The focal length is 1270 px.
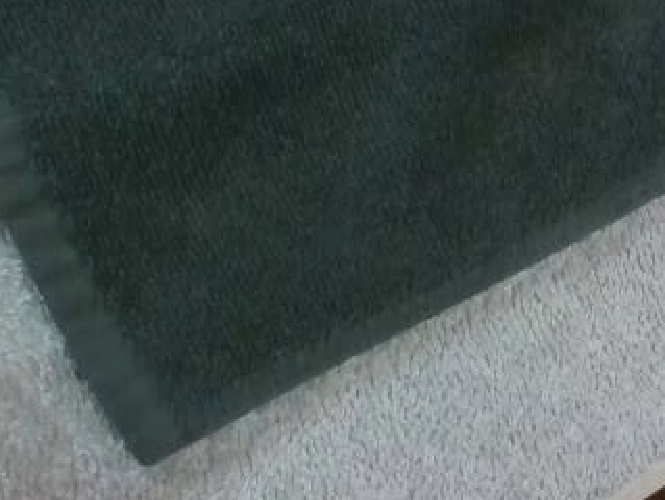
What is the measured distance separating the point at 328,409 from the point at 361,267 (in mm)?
36

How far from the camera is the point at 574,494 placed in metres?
0.330

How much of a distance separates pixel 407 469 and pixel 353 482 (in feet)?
0.048

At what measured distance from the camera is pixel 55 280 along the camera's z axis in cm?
29.0

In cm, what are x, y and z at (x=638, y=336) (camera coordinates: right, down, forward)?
(8.1, 2.3, 33.8)

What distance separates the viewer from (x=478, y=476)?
322 millimetres

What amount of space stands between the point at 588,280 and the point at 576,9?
0.071 meters

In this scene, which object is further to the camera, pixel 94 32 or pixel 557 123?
pixel 557 123

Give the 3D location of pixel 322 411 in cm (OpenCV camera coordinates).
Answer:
(-0.3, 4.0, 31.0)

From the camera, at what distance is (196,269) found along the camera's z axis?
30.1cm

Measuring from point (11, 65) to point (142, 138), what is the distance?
0.034m

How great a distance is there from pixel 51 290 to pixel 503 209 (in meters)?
0.116

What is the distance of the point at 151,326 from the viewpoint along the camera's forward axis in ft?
0.973

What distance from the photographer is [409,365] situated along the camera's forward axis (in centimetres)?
31.8

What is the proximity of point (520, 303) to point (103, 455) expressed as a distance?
113mm

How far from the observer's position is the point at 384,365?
12.44 inches

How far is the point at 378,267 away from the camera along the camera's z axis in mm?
315

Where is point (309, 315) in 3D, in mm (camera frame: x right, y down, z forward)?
(-6, 16, 309)

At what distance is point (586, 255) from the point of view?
335mm

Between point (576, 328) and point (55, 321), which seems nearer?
point (55, 321)
